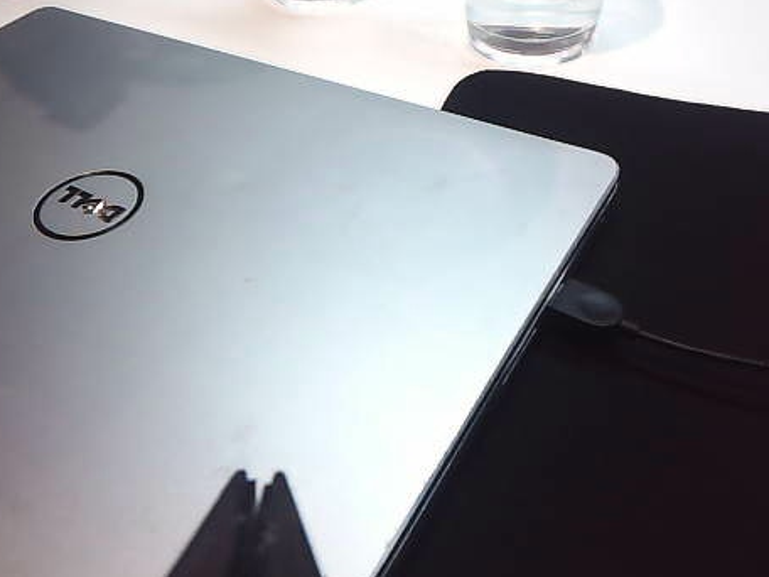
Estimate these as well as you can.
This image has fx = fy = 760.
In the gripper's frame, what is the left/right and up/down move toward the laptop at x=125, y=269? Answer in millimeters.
Left by 64 mm, then down by 70 mm.
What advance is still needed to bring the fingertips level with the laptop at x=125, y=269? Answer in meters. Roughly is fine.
Approx. 0.14 m.
